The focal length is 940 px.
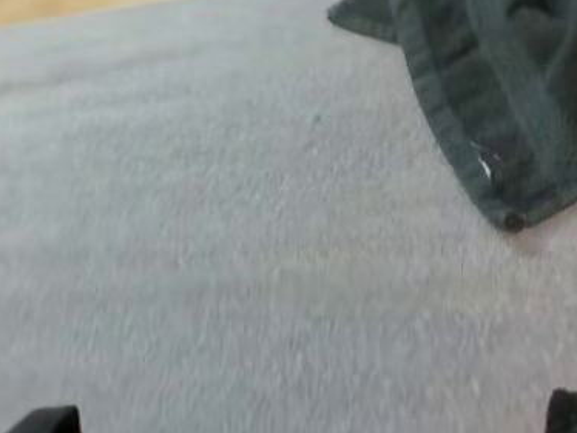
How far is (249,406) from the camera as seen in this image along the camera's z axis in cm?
47.9

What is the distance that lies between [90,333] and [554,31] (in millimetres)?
311

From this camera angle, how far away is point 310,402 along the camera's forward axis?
0.46 metres

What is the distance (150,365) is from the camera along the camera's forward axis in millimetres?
521

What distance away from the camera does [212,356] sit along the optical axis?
50.7 cm

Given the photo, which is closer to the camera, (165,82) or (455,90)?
(455,90)

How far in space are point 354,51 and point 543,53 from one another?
0.13 metres

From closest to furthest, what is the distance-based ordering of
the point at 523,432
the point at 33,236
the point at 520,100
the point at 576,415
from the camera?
the point at 576,415
the point at 523,432
the point at 520,100
the point at 33,236

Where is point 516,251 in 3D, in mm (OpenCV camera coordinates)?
(112, 18, 465)

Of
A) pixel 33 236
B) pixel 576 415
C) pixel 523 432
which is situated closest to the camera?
pixel 576 415

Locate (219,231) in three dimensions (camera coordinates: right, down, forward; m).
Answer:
(-0.041, 0.009, 0.560)

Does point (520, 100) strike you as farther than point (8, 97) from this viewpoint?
No

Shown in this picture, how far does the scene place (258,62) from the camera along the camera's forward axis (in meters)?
0.63

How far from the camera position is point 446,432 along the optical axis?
42.8 centimetres

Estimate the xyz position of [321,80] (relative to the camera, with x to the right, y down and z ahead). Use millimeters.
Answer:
(21, -85, 591)

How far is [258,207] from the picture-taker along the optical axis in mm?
557

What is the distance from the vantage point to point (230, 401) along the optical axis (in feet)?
1.59

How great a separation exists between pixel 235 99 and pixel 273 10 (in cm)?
7.3

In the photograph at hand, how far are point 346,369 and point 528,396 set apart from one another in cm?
9.1

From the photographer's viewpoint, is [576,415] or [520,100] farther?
[520,100]

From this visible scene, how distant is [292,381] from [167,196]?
0.574 ft

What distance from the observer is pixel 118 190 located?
2.041 ft

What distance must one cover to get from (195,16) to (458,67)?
0.23 m
